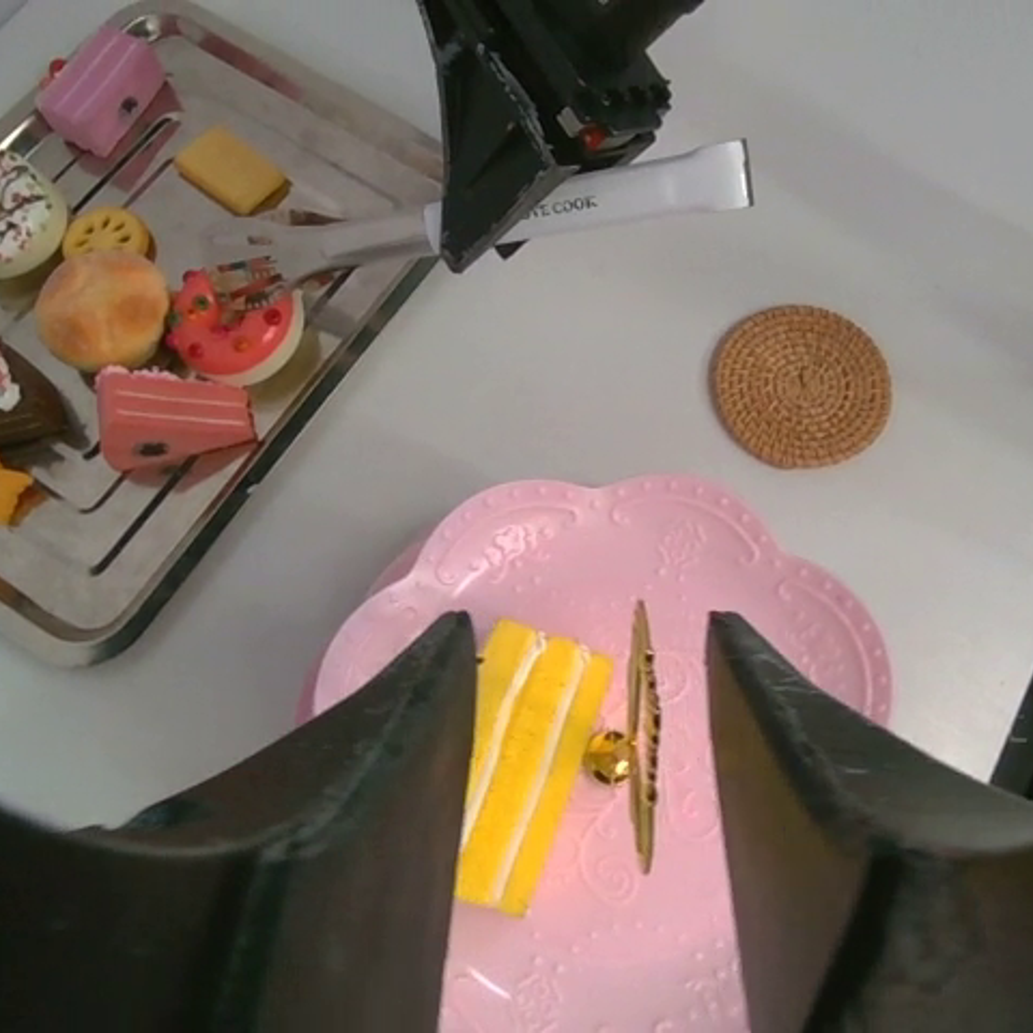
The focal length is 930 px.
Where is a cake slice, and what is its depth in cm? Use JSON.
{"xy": [541, 678], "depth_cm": 22.8}
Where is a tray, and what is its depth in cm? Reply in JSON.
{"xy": [67, 579], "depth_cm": 45.9}
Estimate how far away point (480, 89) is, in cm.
34.7
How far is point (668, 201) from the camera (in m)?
0.36
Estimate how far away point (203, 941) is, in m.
0.05
